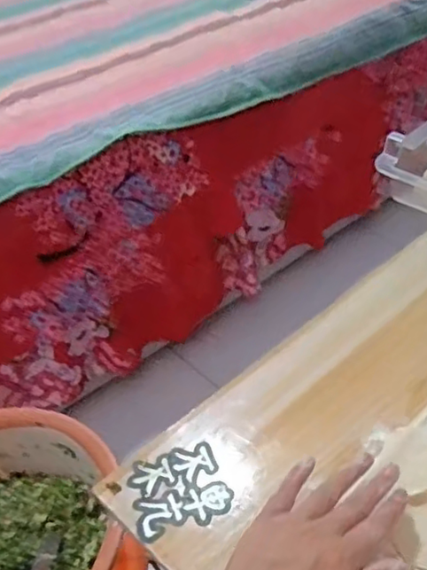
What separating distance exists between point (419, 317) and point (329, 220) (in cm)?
86.1

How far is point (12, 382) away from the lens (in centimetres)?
109.6

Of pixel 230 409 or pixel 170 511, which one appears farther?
pixel 230 409

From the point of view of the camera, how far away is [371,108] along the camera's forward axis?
53.43 inches

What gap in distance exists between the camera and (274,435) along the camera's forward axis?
0.51 meters

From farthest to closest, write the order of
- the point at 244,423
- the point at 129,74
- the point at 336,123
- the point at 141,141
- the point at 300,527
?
the point at 336,123 → the point at 129,74 → the point at 141,141 → the point at 244,423 → the point at 300,527

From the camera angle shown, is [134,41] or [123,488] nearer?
[123,488]

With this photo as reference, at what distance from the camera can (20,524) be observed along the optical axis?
66.6 cm

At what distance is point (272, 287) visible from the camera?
1389 mm

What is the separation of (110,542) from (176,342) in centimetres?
72.8

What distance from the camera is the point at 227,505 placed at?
0.46 metres

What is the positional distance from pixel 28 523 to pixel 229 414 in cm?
29.3

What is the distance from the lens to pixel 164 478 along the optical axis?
0.49 meters

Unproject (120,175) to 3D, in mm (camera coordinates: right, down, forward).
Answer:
(-141, -164, 1062)

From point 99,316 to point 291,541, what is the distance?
2.694ft

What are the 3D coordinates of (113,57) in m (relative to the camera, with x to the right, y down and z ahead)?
(-0.169, -0.398, 1.247)

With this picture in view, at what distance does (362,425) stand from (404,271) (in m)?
0.21

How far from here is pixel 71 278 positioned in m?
1.08

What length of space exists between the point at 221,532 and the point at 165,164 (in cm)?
77.3

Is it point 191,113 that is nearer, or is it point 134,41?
point 191,113

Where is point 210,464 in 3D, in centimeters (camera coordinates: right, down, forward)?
(-0.3, 14.9, 49.2)

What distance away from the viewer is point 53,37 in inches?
52.23

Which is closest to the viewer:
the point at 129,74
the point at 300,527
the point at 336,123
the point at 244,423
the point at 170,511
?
the point at 300,527
